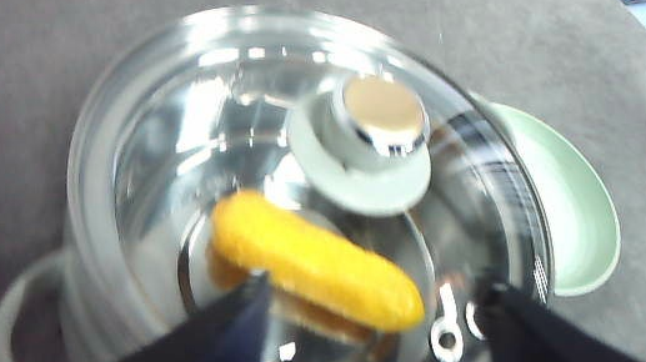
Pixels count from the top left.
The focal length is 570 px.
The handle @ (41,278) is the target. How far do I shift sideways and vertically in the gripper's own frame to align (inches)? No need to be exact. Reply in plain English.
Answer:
To line the gripper up with the handle @ (41,278) in its own frame, it should move 5 in to the left and 2 in down.
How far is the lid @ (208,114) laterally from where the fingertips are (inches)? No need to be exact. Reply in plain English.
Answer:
In the left-right direction, the lid @ (208,114) is displaced from the claw by 4 in to the left.
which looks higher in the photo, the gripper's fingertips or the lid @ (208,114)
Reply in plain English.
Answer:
In the photo, the lid @ (208,114) appears higher than the gripper's fingertips.
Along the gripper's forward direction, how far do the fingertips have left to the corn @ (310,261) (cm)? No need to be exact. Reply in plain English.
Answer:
Only counting the approach direction, the corn @ (310,261) is forward of the fingertip plane by 17 cm.
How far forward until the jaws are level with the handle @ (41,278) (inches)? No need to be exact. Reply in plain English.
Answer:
Ignoring sideways offset, the handle @ (41,278) is ahead of the fingertips along the tool axis by 3 in.
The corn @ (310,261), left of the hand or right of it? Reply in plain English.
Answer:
For alignment with the corn @ (310,261), the direction of travel is left.
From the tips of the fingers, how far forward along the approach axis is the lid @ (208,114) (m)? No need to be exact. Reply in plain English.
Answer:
To be level with the lid @ (208,114), the gripper must still advance 0.20 m.
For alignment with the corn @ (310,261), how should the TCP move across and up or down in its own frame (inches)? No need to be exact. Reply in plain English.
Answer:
The alignment correction needed for the corn @ (310,261) in the gripper frame is 1 in to the left and 3 in down.
